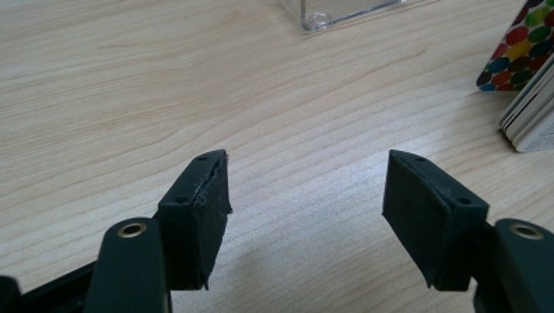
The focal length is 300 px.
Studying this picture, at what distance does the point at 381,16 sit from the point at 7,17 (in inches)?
10.91

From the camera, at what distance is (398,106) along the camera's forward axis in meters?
0.162

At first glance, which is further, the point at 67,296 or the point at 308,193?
the point at 308,193

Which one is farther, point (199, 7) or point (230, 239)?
point (199, 7)

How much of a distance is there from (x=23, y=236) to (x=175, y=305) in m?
0.074

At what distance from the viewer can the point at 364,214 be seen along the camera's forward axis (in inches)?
5.05

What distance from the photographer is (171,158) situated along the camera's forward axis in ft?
0.485

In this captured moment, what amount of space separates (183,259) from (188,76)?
13.6 centimetres

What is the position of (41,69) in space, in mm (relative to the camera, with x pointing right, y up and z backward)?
(-149, 55, -190)

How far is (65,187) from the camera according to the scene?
0.140 meters

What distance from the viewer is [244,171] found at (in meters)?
0.142

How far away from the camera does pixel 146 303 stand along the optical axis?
0.047 metres

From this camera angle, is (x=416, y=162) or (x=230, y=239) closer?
(x=416, y=162)

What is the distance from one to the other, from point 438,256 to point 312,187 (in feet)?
0.231

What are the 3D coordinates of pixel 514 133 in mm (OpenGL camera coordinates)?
(112, 11, -142)

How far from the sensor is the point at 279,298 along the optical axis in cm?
11.1

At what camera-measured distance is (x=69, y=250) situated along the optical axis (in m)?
0.123

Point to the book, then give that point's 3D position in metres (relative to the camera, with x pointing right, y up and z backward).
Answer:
(540, 106), at (0.113, 0.021, -0.129)
